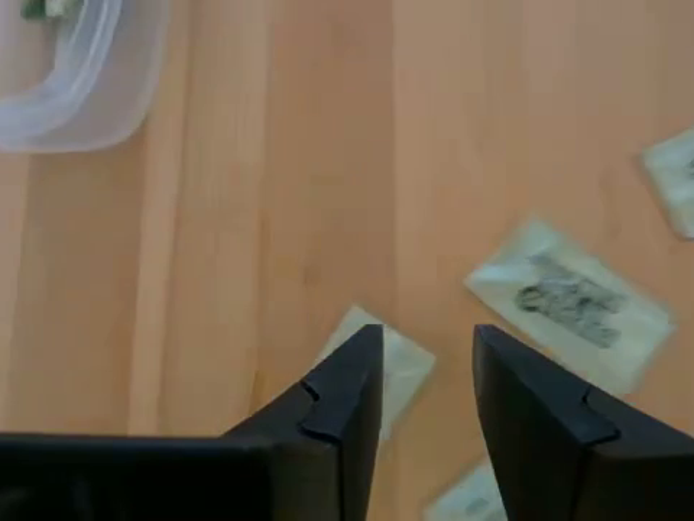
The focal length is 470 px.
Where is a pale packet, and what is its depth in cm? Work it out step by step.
Position in the image: (545, 284)
Opposite edges: (497, 251), (648, 361)
Span in pixels = √((648 − 497)² + (361 − 251)²) = 187 px
True span ≈ 6.5 cm
Distance = focal length × true span ÷ span in pixels = 470 × 6.5 ÷ 187 = 16.3 cm
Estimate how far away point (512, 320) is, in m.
0.171
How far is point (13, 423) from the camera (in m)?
0.178
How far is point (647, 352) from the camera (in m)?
0.165
